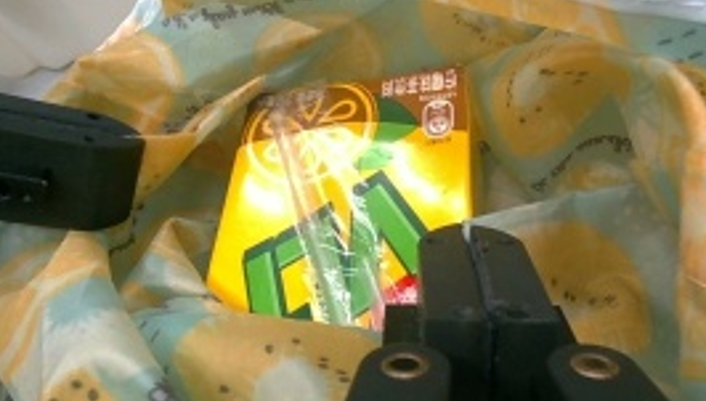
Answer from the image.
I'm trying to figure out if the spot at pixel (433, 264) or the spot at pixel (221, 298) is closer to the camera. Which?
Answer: The spot at pixel (433, 264)
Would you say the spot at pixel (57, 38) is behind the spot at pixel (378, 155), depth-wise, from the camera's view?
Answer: Yes
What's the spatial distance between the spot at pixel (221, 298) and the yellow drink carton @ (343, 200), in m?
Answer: 0.038 m
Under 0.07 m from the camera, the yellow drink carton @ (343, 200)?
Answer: No
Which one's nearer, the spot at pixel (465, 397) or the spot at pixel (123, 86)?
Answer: The spot at pixel (465, 397)
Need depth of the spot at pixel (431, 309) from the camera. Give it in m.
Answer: 0.079 m
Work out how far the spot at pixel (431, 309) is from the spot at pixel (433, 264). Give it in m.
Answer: 0.014 m
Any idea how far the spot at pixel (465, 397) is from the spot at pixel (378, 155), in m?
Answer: 0.083 m
